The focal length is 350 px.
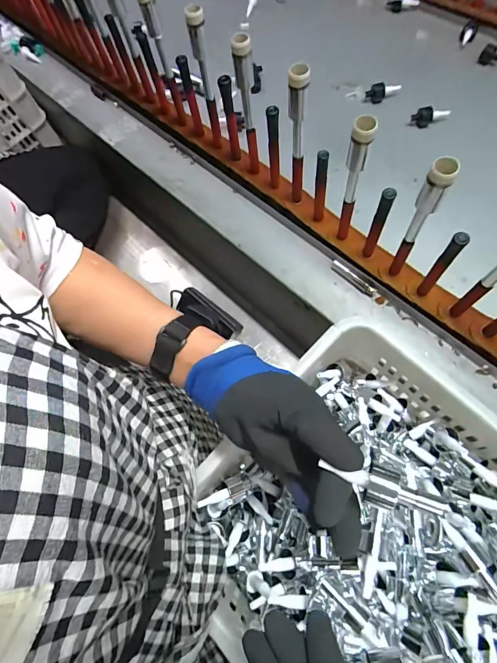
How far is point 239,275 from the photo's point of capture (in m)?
0.760

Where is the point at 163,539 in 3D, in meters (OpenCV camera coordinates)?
(-0.069, 0.168, 0.283)

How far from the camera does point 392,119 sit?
0.720 metres

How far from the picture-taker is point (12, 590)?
12.3cm

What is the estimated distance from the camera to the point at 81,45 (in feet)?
2.604

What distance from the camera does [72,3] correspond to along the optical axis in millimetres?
692

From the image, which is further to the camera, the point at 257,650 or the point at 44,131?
the point at 44,131

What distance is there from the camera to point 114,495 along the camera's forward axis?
0.574 feet

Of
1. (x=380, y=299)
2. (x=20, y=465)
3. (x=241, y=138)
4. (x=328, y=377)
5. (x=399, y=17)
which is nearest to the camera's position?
(x=20, y=465)

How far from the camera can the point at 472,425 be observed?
0.407m

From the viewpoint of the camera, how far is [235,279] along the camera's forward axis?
2.524ft

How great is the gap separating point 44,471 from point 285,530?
360mm

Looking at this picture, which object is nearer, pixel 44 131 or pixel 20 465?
pixel 20 465

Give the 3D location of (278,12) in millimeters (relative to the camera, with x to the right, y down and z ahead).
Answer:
(80, -861, 946)

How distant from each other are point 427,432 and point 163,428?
320 millimetres

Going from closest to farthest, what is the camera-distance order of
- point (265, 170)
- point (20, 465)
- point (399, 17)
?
1. point (20, 465)
2. point (265, 170)
3. point (399, 17)

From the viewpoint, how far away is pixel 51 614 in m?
0.140

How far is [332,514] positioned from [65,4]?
1.016 m

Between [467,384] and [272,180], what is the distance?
457 millimetres

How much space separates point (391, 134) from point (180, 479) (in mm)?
755

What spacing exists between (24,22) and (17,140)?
311 millimetres

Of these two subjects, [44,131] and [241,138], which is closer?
[241,138]

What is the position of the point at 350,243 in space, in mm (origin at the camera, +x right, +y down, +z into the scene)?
(168, -146, 579)
